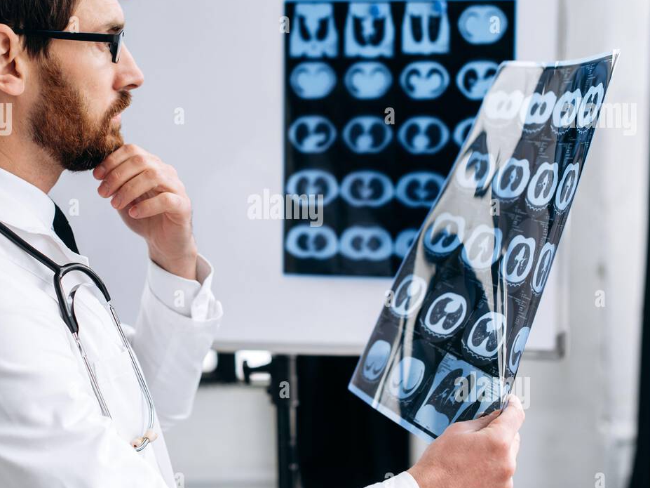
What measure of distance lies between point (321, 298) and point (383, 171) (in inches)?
13.2

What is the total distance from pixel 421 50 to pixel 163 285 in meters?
0.87

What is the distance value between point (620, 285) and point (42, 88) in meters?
1.75

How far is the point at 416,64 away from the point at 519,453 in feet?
3.96

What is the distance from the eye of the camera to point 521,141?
91 cm

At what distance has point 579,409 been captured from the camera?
216 centimetres

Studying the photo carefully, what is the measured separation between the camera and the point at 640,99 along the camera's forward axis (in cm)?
209

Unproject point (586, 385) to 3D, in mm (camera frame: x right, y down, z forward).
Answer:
(765, 415, 2147)

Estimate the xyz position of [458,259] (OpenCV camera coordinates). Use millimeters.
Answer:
(172, 20, 938)

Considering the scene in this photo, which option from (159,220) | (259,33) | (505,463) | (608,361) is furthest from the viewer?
(608,361)

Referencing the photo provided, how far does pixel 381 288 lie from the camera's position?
5.60 ft

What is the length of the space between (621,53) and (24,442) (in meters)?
1.95

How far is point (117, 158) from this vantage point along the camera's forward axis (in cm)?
103

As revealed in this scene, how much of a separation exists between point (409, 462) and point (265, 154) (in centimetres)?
96

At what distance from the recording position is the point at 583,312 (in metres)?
2.11

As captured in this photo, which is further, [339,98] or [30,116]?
[339,98]

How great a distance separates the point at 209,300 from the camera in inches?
45.9

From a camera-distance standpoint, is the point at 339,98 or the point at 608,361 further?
the point at 608,361

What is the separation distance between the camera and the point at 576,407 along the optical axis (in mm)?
2158

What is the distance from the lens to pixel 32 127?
2.96 feet

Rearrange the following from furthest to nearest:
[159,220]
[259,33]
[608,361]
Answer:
1. [608,361]
2. [259,33]
3. [159,220]

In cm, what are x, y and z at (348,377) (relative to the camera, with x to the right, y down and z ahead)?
(6, 37, 200)

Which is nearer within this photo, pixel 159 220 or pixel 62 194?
pixel 159 220
